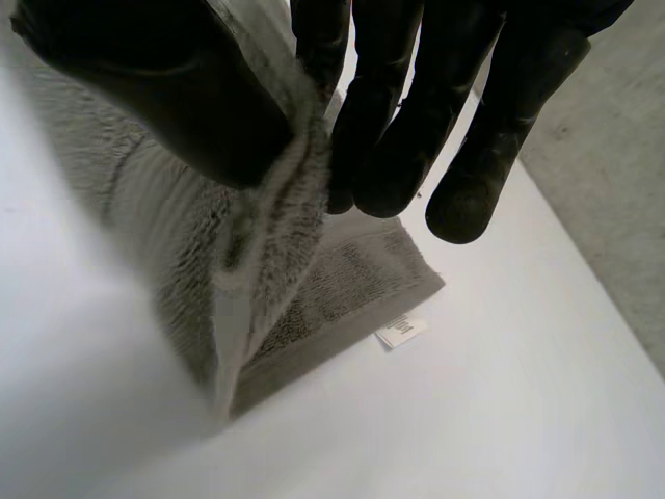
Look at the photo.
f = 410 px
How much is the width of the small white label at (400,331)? 1.9 cm
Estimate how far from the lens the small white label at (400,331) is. 32.3 cm
